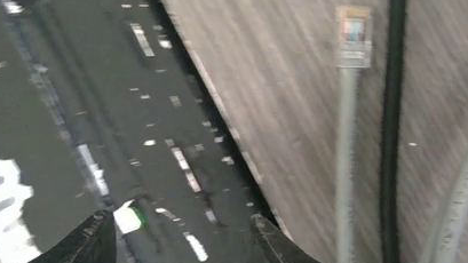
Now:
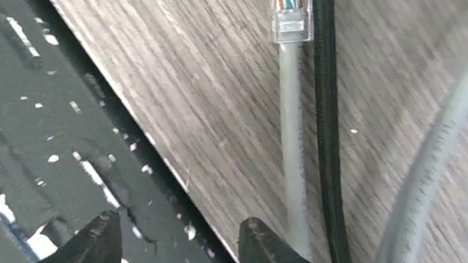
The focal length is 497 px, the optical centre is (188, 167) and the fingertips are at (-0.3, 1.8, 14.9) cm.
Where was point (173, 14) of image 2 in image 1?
[269, 32]
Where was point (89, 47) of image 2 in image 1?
[195, 53]
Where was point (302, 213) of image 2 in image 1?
[348, 213]
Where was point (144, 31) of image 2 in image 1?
[243, 43]
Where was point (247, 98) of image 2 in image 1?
[322, 108]
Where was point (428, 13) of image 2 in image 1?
out of view
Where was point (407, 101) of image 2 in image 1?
[462, 121]
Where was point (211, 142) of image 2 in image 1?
[286, 142]
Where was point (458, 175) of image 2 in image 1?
out of view
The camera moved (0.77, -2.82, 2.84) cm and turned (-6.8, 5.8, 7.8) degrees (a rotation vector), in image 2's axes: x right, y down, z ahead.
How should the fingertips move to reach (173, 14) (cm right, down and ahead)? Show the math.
Same point in image 1: (269, 32)
Lens distortion: small
With the camera's turn undone = (269, 32) rotated by (6.8, -5.8, -7.8) degrees = (197, -39)
Disparity in y = -39 − 14 = -53 px
Pixels from centre = -39 − 167 = -206 px
Depth = (focal length × move down − pixels from centre × move ahead) ÷ disparity = (497 × (-2.82) − (-206) × 2.84) ÷ (-53) = (-1401.54 − (-585.04)) ÷ (-53) = -816.5 ÷ (-53) = 15.4 cm
Right of the camera = (x − centre x) × depth ÷ focal length = (173 − 188) × 15.4 ÷ 497 = -0.5 cm
Down from the camera = (y − centre y) × depth ÷ focal length = (14 − 167) × 15.4 ÷ 497 = -4.7 cm
Offset = (right, down, depth) − fingertips = (-0.5, -4.7, 15.4) − (-0.3, 1.8, 14.9) = (-0.2, -6.5, 0.5) cm
If I closed now, would that point be between the fingertips? no
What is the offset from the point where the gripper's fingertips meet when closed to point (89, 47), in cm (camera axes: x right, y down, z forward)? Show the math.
Same point in image 1: (195, 53)
Lens distortion: small
With the camera's turn undone = (195, 53) rotated by (6.8, -5.8, -7.8) degrees = (124, -8)
Disparity in y = -8 − 47 = -55 px
Pixels from centre = -8 − 167 = -175 px
Depth = (focal length × move down − pixels from centre × move ahead) ÷ disparity = (497 × (-2.82) − (-175) × 2.84) ÷ (-55) = (-1401.54 − (-497)) ÷ (-55) = -904.54 ÷ (-55) = 16.4 cm
Right of the camera = (x − centre x) × depth ÷ focal length = (89 − 188) × 16.4 ÷ 497 = -3.3 cm
Down from the camera = (y − centre y) × depth ÷ focal length = (47 − 167) × 16.4 ÷ 497 = -4.0 cm
Offset = (right, down, depth) − fingertips = (-3.3, -4.0, 16.4) − (-0.3, 1.8, 14.9) = (-3.0, -5.8, 1.5) cm
If I closed now, would that point be between the fingertips? no
